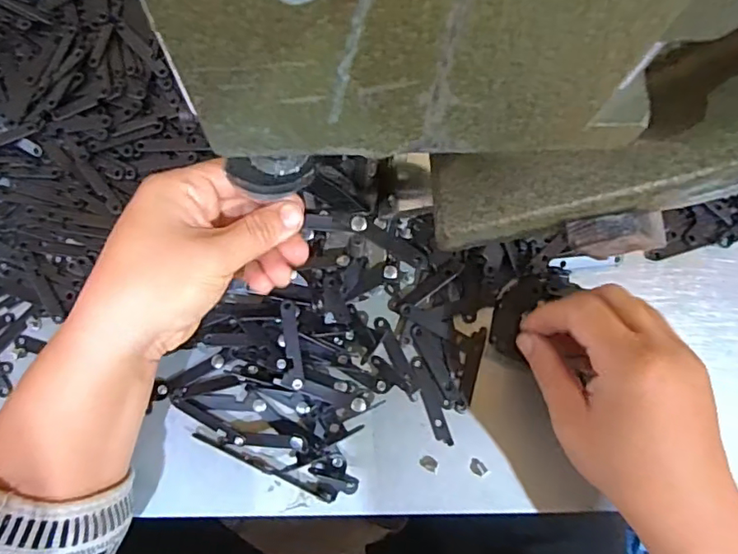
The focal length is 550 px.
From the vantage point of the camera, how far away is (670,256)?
1.212ft

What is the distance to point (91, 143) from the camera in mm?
359

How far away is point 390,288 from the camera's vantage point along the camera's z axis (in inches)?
13.83

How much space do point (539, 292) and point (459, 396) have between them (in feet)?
0.271

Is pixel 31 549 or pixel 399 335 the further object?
pixel 399 335

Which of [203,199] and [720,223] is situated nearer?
[203,199]

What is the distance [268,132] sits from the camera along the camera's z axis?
113mm

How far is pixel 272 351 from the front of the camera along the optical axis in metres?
0.325

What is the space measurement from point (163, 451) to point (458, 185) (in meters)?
0.241

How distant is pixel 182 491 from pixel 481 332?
203 millimetres

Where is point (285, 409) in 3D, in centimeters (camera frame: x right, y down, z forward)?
(-5.1, 8.0, 32.9)

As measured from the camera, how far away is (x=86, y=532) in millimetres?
255

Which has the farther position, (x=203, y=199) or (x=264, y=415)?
(x=264, y=415)

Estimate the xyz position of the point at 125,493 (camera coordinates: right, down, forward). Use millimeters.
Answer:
(-128, 113, 282)

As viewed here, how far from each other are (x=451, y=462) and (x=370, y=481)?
0.049 metres

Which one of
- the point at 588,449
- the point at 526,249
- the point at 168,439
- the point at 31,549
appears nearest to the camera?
the point at 31,549

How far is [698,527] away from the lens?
0.856ft

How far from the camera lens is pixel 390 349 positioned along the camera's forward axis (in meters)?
0.343

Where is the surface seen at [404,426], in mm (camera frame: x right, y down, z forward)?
(21, 90, 334)

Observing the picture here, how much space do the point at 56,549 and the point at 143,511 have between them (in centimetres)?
6.8

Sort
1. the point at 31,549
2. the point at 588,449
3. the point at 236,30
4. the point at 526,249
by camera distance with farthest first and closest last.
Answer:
the point at 526,249
the point at 588,449
the point at 31,549
the point at 236,30

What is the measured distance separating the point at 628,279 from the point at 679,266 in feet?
0.114

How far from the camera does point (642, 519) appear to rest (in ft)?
0.896
